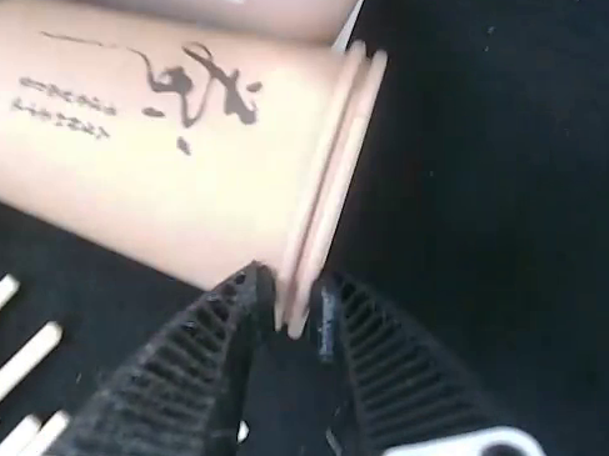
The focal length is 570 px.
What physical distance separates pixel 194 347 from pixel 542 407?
0.134 m

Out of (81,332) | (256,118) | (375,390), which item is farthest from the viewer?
(81,332)

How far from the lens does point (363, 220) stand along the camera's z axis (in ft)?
0.597

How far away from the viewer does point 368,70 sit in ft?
0.454

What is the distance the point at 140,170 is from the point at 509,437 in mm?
102

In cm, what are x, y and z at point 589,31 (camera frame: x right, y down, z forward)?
(9.9, -6.8, 19.1)

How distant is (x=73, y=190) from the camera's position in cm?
15.0

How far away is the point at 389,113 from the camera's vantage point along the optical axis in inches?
7.22

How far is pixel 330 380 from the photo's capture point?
0.589ft

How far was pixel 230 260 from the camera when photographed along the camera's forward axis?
139mm

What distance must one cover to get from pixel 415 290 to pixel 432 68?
74mm

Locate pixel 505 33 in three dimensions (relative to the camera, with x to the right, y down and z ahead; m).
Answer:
(0.068, -0.066, 0.188)

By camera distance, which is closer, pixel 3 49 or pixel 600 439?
pixel 3 49

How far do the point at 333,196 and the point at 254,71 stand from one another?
0.118 feet

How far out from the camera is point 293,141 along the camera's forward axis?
5.19 inches

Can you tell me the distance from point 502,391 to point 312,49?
4.92 inches

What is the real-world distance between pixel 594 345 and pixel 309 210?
0.400ft

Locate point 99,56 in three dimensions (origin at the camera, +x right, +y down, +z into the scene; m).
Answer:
(-0.051, -0.042, 0.141)

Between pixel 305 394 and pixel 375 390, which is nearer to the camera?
pixel 375 390

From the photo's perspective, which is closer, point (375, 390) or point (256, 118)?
point (375, 390)

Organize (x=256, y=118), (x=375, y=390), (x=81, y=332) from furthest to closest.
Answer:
(x=81, y=332) > (x=256, y=118) > (x=375, y=390)

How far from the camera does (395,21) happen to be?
0.184m

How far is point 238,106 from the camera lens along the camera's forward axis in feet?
0.441
